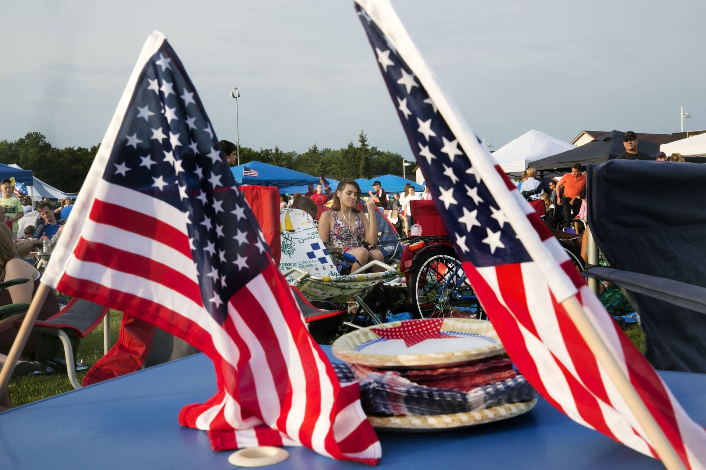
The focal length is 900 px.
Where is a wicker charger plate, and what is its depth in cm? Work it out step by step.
Position in the image: (420, 344)
Edges: (331, 349), (499, 338)
Apparent size = √((499 − 331)² + (349 − 338)²) = 168 px
Physical size ≈ 26.2 cm
Distance from the camera = focal length × physical size ÷ apparent size = 900 × 26.2 ÷ 168 = 140.4 cm
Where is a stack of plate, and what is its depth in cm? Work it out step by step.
Position in the image: (432, 373)
Edges: (333, 354), (531, 387)
Apparent size = √((531 − 333)² + (387 − 354)²) = 201 px
Physical size ≈ 28.4 cm
Distance from the camera = focal length × physical size ÷ apparent size = 900 × 28.4 ÷ 201 = 127.2 cm
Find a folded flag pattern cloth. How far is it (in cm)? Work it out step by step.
Position in the image: (428, 397)
Edges: (339, 379), (534, 397)
Apparent size = √((534 − 339)² + (397 − 379)²) = 196 px
Physical size ≈ 27.2 cm
Distance from the camera = focal length × physical size ÷ apparent size = 900 × 27.2 ÷ 196 = 124.9 cm
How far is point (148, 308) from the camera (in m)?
1.482
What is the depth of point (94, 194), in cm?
149.6
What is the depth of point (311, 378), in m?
1.319
